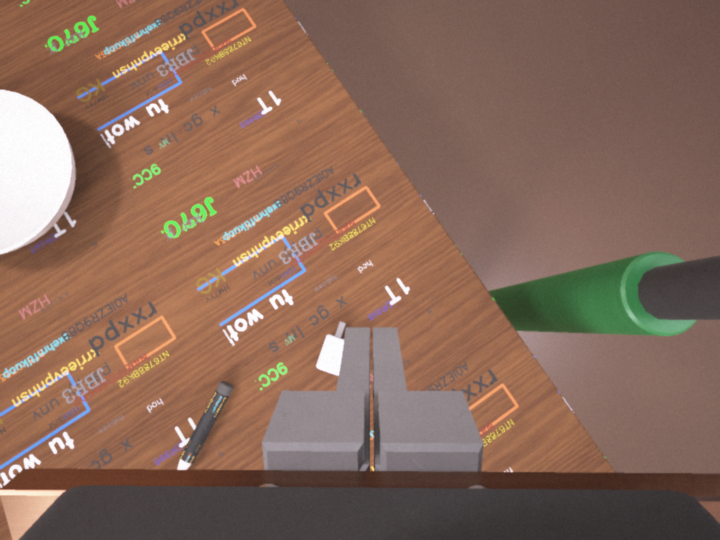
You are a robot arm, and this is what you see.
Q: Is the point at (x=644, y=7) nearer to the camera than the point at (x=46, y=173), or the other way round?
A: the point at (x=46, y=173)
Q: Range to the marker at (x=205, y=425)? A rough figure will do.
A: 40 centimeters
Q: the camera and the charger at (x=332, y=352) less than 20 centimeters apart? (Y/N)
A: N
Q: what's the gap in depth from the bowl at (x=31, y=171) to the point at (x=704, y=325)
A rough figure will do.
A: 94 centimeters
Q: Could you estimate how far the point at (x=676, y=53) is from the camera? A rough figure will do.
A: 152 centimeters
